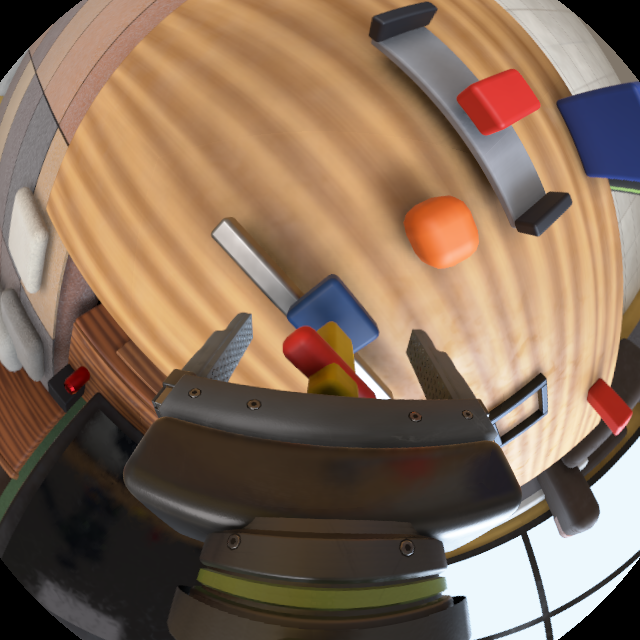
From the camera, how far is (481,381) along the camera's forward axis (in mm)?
254

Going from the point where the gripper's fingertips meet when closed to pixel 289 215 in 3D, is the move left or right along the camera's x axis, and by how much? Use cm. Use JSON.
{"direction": "left", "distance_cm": 3.4}

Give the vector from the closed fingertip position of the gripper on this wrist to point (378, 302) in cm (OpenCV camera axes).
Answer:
(4.6, -2.6, 5.5)

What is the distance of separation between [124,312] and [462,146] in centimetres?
41.7

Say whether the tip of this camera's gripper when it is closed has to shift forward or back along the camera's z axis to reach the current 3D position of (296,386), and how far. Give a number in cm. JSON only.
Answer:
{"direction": "forward", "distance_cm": 10.2}

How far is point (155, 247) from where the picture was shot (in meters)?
0.203

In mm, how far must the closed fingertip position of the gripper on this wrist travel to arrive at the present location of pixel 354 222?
97

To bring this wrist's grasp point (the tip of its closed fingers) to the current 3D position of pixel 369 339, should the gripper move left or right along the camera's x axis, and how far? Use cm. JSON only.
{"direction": "right", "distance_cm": 2.7}

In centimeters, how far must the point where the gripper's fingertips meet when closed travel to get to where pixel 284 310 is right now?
4.2

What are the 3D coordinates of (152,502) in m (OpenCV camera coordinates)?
(-0.040, 0.044, 0.036)

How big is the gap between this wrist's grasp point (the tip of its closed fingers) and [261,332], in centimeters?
10.1

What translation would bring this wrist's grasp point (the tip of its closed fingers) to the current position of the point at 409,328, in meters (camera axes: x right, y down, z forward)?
(0.081, -0.001, 0.065)

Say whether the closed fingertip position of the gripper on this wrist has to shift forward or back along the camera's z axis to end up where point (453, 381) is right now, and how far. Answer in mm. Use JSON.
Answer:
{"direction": "back", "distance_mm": 60}

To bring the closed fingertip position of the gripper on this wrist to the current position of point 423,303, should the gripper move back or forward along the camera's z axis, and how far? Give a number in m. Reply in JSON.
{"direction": "forward", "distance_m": 0.053}

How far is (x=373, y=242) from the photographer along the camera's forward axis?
0.642 feet

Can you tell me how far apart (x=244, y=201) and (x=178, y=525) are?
21.7 cm

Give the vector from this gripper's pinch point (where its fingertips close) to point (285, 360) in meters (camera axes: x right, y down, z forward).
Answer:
(-0.045, 0.034, 0.088)

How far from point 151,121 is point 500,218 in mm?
368

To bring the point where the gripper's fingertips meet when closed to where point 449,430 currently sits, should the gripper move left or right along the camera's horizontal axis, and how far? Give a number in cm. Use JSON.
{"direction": "right", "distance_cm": 3.2}

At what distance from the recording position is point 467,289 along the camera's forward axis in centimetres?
20.7
